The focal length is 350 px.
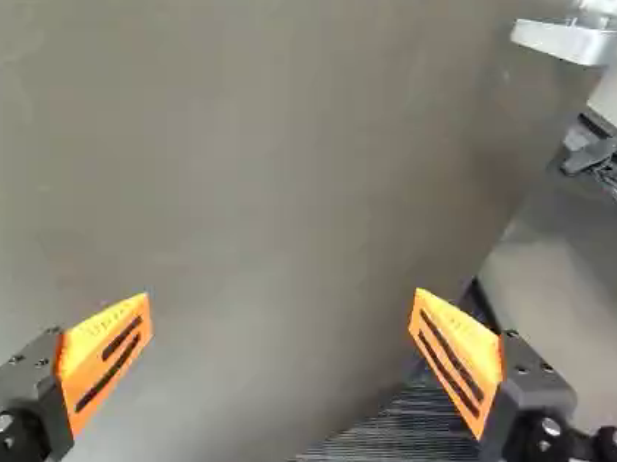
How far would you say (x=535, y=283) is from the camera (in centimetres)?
117.0

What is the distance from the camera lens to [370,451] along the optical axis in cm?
95.5

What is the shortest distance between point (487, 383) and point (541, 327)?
1.195 meters

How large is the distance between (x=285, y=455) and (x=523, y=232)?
1022mm

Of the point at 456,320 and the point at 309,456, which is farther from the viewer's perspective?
the point at 309,456

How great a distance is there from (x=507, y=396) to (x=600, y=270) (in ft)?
3.552

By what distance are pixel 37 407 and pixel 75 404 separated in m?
0.018

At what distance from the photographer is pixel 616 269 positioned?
3.023 ft

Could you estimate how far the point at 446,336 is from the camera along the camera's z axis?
0.156 meters

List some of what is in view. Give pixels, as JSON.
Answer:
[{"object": "handle", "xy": [610, 16]}]

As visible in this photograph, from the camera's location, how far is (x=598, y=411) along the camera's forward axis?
92.2cm

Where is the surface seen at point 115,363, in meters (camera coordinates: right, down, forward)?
(-0.086, 0.058, 0.149)

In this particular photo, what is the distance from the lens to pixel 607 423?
0.897 m

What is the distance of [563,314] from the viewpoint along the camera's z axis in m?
1.058

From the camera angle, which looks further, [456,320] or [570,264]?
[570,264]

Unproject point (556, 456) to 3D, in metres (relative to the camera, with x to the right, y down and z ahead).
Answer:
(0.068, 0.063, 0.104)

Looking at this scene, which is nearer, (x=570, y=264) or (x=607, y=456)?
(x=607, y=456)

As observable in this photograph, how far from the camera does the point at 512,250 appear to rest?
128.2 centimetres
